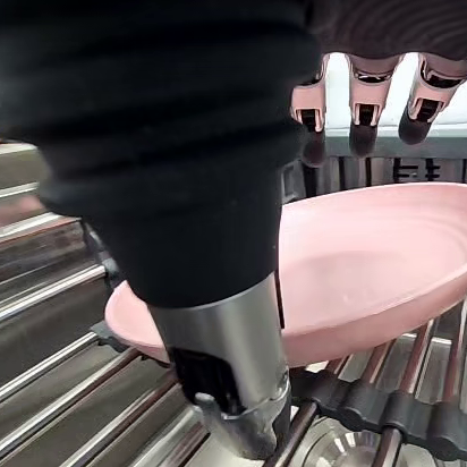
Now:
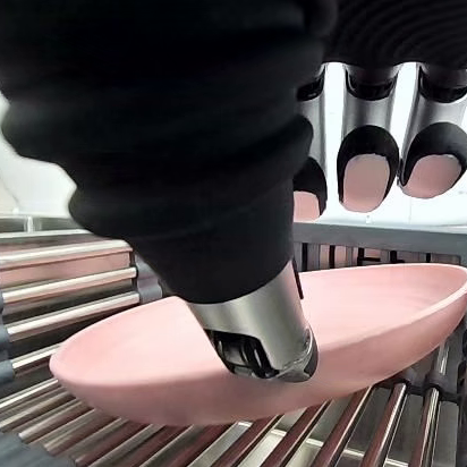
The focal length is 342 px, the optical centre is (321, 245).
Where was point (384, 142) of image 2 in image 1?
moved
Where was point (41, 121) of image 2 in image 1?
on the gripper
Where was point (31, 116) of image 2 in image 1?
on the gripper
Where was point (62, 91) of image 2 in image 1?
on the gripper
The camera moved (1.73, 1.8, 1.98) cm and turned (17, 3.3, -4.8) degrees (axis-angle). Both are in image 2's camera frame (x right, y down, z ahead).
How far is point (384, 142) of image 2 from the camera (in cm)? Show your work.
Same point in image 1: it moved, so can't triangulate
Depth by eye: about 11.7 cm
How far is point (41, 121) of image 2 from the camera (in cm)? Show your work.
Same point in image 1: it moves with the camera, so can't triangulate
Depth by eye: about 4.2 cm
